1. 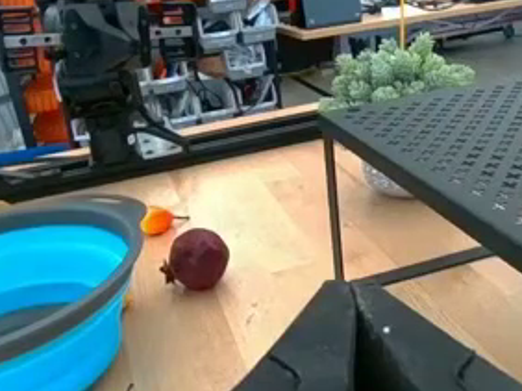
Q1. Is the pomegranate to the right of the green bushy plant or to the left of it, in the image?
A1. Left

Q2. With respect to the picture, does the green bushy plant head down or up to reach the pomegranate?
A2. Down

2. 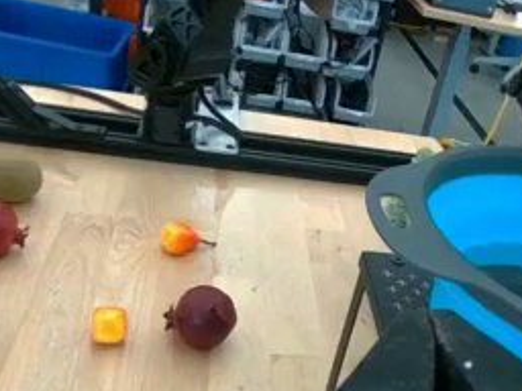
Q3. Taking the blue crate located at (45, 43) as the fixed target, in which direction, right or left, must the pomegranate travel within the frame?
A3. Left

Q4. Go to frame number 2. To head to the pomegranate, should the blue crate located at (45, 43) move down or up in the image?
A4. Down

